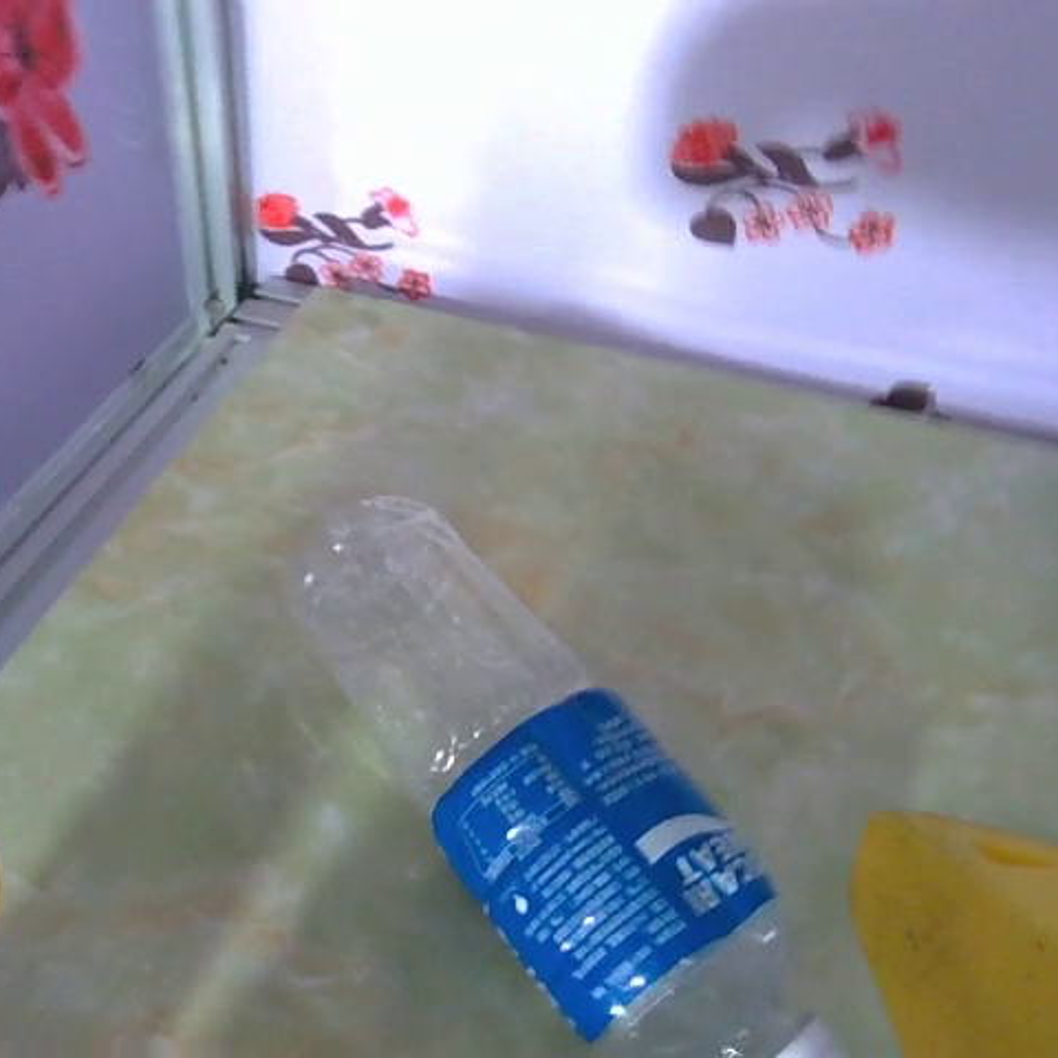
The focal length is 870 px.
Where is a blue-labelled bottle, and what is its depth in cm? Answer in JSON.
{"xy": [633, 902], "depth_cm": 20.0}
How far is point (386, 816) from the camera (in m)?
0.274
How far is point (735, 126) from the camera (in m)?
0.415
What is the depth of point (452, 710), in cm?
24.5
